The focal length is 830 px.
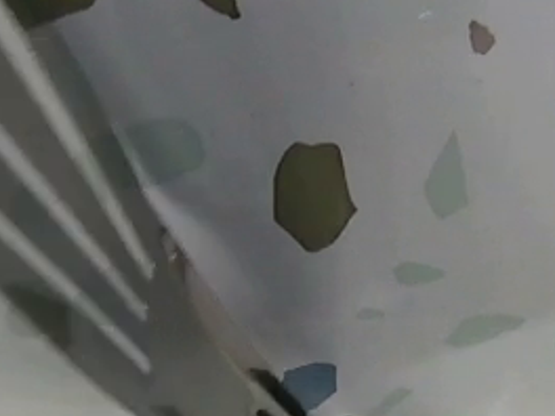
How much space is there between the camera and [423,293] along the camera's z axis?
14.3 cm

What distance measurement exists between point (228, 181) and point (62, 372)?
0.050m

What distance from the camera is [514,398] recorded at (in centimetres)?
16.5

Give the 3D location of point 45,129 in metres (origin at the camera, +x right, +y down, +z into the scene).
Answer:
(-0.031, -0.010, 0.112)

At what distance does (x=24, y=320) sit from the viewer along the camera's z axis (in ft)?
0.443

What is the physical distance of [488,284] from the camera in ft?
0.471

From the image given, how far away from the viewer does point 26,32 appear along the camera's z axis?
0.343 feet

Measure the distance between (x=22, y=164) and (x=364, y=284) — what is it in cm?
5.9

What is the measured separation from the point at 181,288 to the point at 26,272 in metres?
0.024

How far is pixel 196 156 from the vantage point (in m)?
0.120

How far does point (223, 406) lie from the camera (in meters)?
0.154

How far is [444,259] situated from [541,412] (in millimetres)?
54

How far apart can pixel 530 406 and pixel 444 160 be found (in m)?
0.070

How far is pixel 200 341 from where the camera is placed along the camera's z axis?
142 mm

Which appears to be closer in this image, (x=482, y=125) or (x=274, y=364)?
(x=482, y=125)

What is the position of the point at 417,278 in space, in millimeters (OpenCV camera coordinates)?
(24, 12, 140)

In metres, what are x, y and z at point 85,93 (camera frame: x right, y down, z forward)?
(-0.025, -0.015, 0.111)

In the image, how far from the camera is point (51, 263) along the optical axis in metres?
0.127

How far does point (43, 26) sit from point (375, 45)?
4.2cm
